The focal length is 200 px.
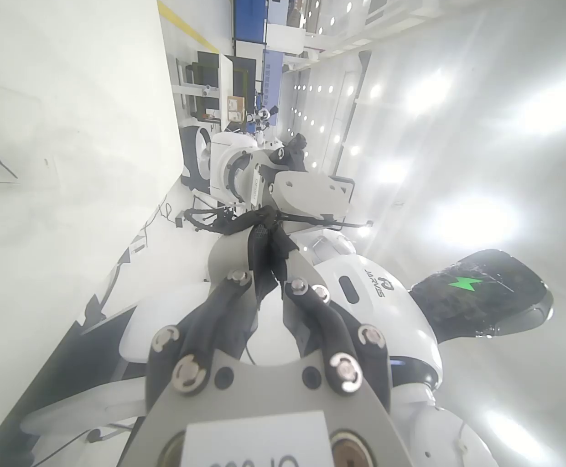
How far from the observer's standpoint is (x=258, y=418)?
52 millimetres

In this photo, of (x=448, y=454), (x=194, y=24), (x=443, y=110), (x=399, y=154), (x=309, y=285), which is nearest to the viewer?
(x=309, y=285)

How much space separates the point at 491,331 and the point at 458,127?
4815 mm

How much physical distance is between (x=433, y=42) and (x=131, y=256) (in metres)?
6.231

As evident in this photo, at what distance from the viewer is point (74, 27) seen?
282 mm

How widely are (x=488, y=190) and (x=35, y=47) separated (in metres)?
4.927

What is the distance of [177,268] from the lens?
2.493 meters

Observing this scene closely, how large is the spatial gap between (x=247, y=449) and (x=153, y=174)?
62.7 cm

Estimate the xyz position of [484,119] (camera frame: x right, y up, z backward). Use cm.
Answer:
(332.5, 188.8, -353.9)

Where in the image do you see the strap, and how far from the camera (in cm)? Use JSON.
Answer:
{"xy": [325, 218], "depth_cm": 13.8}

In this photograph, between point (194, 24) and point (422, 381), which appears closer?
point (422, 381)

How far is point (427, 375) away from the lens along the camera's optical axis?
37.6 cm

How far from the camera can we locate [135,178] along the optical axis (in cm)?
44.6

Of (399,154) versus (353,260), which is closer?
(353,260)

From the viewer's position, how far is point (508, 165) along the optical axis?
10.836ft

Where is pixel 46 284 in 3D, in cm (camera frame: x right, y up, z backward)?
(-31.3, -6.7, -25.4)

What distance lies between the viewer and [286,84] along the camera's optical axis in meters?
6.392

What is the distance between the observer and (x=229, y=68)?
6.513 ft
